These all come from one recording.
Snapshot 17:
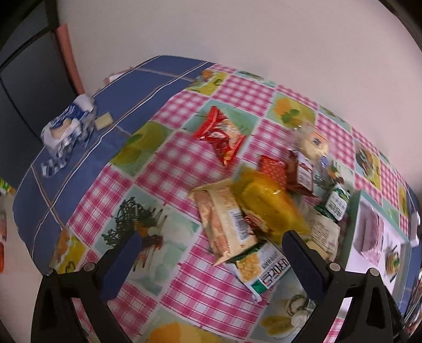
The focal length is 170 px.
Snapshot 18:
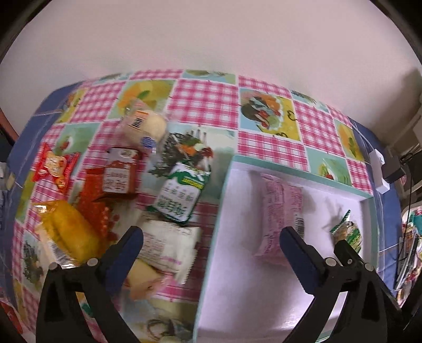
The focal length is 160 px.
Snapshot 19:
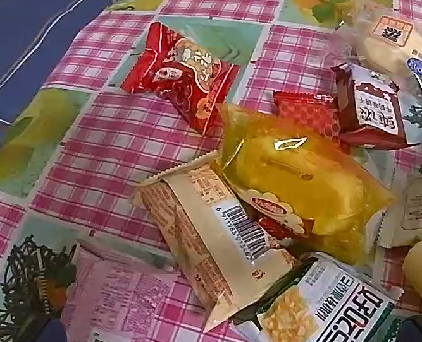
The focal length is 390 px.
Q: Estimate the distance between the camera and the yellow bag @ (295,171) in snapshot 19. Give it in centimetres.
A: Approx. 19.5 centimetres.
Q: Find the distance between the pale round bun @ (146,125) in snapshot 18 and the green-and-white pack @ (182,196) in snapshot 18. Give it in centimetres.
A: Approx. 10.0 centimetres.
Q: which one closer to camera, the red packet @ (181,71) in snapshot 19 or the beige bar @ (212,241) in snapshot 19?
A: The beige bar.
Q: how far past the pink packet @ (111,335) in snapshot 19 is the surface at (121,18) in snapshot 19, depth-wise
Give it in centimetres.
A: Approx. 21.7 centimetres.
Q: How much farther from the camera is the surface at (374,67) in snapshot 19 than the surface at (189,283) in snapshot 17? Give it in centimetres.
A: 11.1 centimetres.
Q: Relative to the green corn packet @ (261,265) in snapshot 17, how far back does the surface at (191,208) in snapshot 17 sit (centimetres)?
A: Approx. 5.7 centimetres.
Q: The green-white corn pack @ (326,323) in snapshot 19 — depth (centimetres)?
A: Approx. 17.5 centimetres.
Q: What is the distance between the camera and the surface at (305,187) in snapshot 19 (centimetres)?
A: Approx. 19.1 centimetres.
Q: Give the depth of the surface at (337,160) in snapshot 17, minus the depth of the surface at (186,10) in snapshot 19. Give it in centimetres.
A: -10.2 centimetres.
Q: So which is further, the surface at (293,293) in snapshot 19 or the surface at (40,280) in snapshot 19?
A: The surface at (40,280) in snapshot 19.
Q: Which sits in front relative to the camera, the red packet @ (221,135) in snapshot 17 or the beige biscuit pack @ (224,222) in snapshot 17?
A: The beige biscuit pack.
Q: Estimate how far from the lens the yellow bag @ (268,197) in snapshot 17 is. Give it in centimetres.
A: Approx. 17.6 centimetres.
